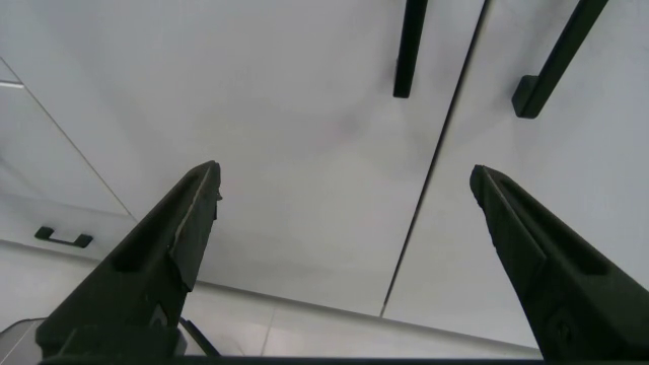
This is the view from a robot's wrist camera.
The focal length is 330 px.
sensor-to-pixel 496,110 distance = 0.222 m
farther item, pixel 402,70 vs pixel 411,145 = Pixel 411,145
pixel 336,19 z-depth = 0.206 m
real distance pixel 411,145 to pixel 402,163 = 0.021 m
pixel 492,80 depth estimate = 0.209 m
pixel 440,166 distance from viewpoint = 0.268 m
